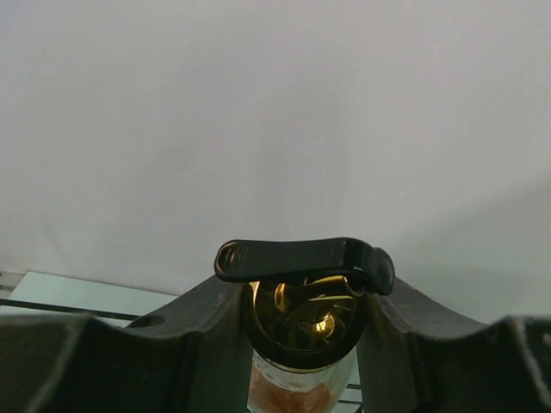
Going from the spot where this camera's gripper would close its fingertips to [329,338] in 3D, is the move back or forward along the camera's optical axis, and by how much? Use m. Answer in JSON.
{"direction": "back", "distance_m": 0.040}

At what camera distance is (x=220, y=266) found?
0.110 meters

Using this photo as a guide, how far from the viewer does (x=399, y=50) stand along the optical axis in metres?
0.285

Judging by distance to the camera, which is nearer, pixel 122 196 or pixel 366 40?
pixel 366 40

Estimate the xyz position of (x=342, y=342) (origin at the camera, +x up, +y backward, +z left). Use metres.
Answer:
(-0.040, -0.109, -0.020)

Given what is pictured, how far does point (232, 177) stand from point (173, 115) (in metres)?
0.087

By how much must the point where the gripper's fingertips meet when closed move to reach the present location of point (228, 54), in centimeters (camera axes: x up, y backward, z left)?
(14.5, -16.3, 5.1)

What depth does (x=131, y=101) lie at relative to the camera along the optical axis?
0.359 m

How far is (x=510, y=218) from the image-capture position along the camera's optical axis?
1.277 ft

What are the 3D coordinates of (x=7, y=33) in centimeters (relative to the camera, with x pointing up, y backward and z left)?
(14.6, -33.2, 22.4)

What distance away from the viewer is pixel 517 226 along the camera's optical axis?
0.394 m

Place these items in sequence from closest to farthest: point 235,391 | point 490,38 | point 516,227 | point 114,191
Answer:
point 235,391 < point 490,38 < point 516,227 < point 114,191

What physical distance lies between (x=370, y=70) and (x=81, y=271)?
0.521 m

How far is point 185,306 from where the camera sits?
0.293 ft

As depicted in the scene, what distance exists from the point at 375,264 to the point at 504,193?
34.0 cm

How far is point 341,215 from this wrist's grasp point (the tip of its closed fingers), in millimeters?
282

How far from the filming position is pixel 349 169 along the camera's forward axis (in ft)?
1.229

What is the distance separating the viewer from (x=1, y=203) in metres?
0.503

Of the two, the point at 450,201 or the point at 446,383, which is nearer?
the point at 446,383

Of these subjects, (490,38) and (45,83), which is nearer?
(490,38)

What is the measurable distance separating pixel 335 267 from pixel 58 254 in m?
0.578

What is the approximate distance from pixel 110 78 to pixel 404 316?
349 mm

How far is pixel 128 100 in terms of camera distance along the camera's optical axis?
0.359 metres

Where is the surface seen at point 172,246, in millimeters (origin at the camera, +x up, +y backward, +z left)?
(-54, -512, 136)

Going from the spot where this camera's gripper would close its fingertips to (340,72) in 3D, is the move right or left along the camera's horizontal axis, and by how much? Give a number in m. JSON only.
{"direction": "right", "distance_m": 0.042}

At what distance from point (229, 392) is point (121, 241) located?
1.579ft

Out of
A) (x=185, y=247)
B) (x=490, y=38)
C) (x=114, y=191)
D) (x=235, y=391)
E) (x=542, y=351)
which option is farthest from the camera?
(x=185, y=247)
